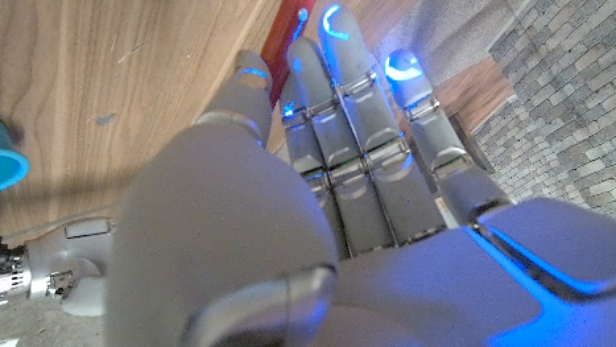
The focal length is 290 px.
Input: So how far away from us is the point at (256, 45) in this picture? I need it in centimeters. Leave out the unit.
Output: 38.1
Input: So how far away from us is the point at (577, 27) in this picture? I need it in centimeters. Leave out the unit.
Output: 45.0
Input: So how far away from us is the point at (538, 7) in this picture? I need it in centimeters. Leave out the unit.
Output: 46.7
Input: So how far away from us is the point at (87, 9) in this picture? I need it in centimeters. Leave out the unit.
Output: 22.5
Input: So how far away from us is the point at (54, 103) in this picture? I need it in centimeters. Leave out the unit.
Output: 27.9
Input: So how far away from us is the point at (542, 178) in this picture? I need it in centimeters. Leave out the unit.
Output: 51.1
